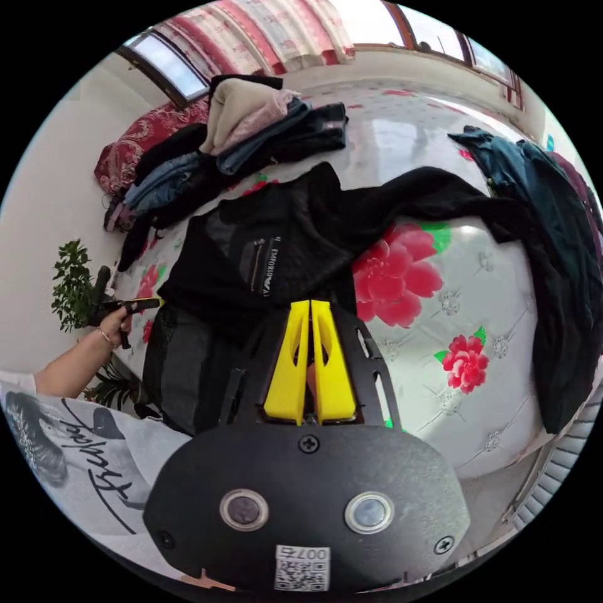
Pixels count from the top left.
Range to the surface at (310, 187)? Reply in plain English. From where the picture was taken, the surface at (310, 187) is about 34.1cm away.
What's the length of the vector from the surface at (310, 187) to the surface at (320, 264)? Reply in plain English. The estimated distance from the surface at (320, 264) to the surface at (310, 187) is 19.2cm.
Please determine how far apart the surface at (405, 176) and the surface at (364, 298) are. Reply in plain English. The Euclidean distance from the surface at (405, 176) to the surface at (364, 298) measures 28.2cm.
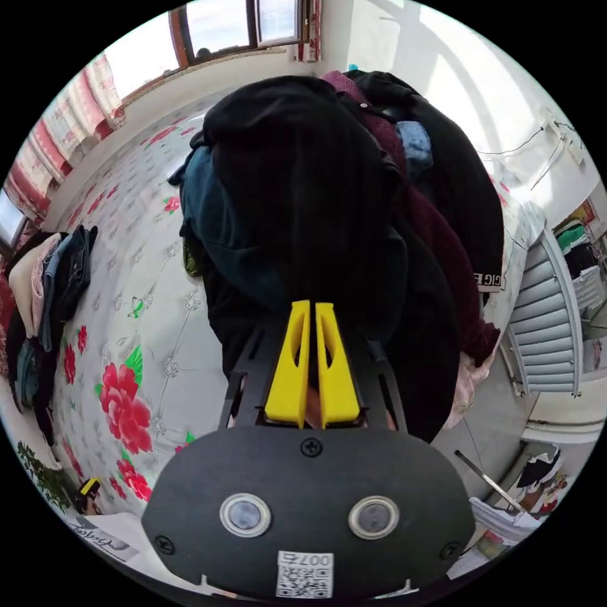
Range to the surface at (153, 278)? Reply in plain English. From where the picture was taken, the surface at (153, 278) is about 35.0cm away.
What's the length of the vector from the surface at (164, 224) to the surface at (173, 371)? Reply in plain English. The estimated distance from the surface at (173, 371) to the surface at (164, 224) is 40.1cm.
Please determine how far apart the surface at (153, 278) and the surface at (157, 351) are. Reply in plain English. The Euclidean distance from the surface at (153, 278) to the surface at (157, 351) measures 17.8cm.
